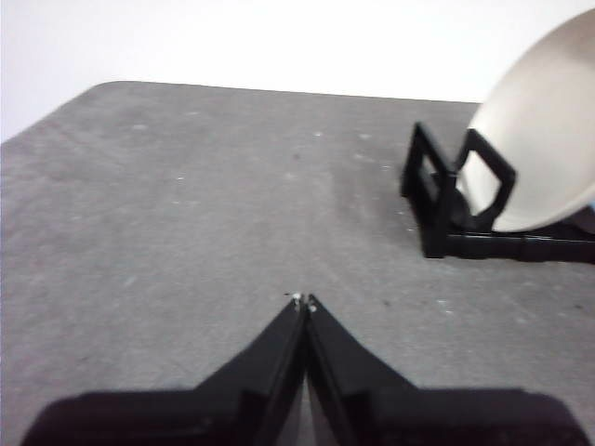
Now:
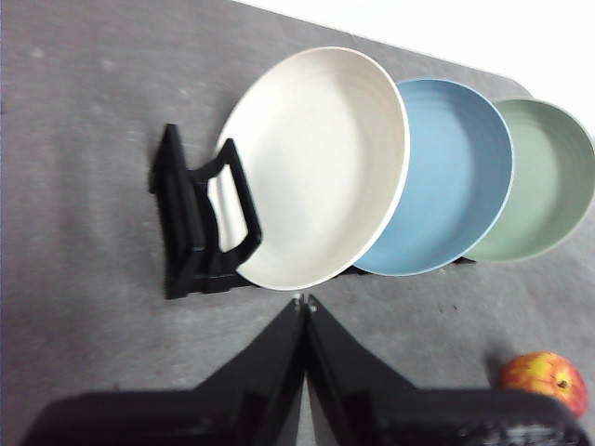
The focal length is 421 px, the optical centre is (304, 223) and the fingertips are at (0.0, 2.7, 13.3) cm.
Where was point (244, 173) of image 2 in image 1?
[490, 144]
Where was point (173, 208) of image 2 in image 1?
[424, 187]
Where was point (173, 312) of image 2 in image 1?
[432, 265]
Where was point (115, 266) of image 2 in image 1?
[379, 233]
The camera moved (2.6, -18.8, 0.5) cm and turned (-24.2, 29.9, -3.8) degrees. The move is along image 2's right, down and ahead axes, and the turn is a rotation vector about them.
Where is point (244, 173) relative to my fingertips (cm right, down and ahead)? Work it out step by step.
In image 1: (490, 144)
Lens distortion: small
With the camera's turn undone = (490, 144) rotated by (24.2, -29.9, 3.8) degrees = (279, -47)
Disparity in y = -47 − 173 = -220 px
Pixels from centre = -47 − 223 = -270 px
Depth = (focal length × move down − pixels from centre × move ahead) ÷ disparity = (421 × (-18.8) − (-270) × 0.5) ÷ (-220) = (-7914.8 − (-135)) ÷ (-220) = -7779.8 ÷ (-220) = 35.4 cm
Right of the camera = (x − centre x) × depth ÷ focal length = (244 − 304) × 35.4 ÷ 421 = -5.0 cm
Down from the camera = (y − centre y) × depth ÷ focal length = (173 − 223) × 35.4 ÷ 421 = -4.2 cm
From the fingertips = (right, down, depth) − fingertips = (-5.0, -4.2, 35.4) − (0.0, 2.7, 13.3) = (-5.0, -6.9, 22.1) cm
Would the fingertips close on that exact spot? no
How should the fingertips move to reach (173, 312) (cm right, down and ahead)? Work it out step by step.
In image 1: (432, 265)
Lens distortion: small
With the camera's turn undone = (432, 265) rotated by (24.2, -29.9, 3.8) degrees = (207, 80)
Disparity in y = 80 − 312 = -232 px
Pixels from centre = 80 − 223 = -143 px
Depth = (focal length × move down − pixels from centre × move ahead) ÷ disparity = (421 × (-18.8) − (-143) × 0.5) ÷ (-232) = (-7914.8 − (-71.5)) ÷ (-232) = -7843.3 ÷ (-232) = 33.8 cm
Right of the camera = (x − centre x) × depth ÷ focal length = (173 − 304) × 33.8 ÷ 421 = -10.5 cm
Down from the camera = (y − centre y) × depth ÷ focal length = (312 − 223) × 33.8 ÷ 421 = 7.1 cm
From the fingertips = (right, down, depth) − fingertips = (-10.5, 7.1, 33.8) − (0.0, 2.7, 13.3) = (-10.5, 4.4, 20.5) cm
Would the fingertips close on that exact spot? no
